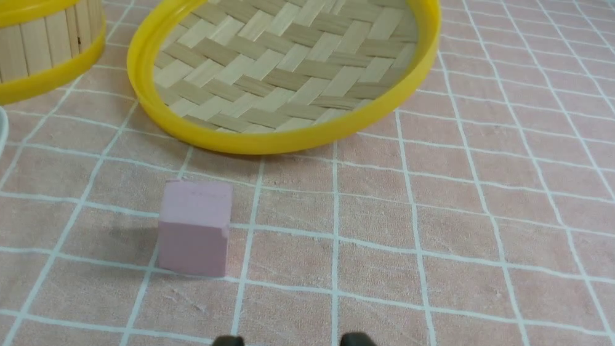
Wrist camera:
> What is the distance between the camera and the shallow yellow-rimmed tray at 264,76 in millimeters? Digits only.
420
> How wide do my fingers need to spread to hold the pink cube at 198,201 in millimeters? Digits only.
33
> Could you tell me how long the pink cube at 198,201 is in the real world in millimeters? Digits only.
47
